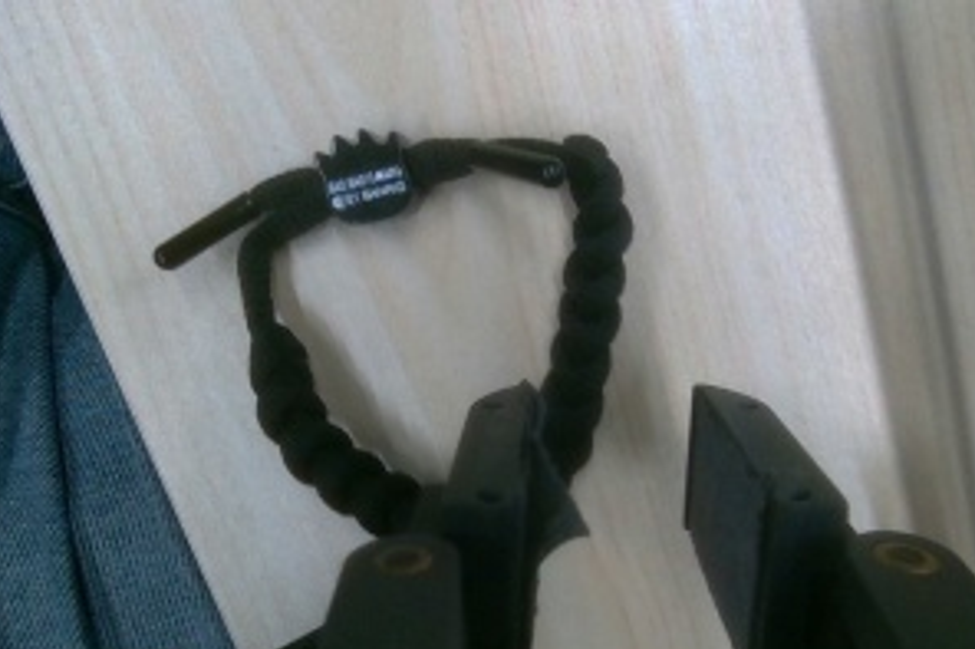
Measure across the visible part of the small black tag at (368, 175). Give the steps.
True span ≈ 1.3 cm
Opposite edges: (329, 186), (405, 165)
Apparent span = √((405 − 329)² + (186 − 165)²) = 79 px
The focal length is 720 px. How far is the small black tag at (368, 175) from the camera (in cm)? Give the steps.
Depth = focal length × true span / apparent span = 720 × 1.3 / 79 = 11.8 cm
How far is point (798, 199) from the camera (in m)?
0.118
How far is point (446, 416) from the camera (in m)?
0.129
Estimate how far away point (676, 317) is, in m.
0.124
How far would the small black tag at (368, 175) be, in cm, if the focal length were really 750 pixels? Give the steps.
Depth = focal length × true span / apparent span = 750 × 1.3 / 79 = 12.3 cm
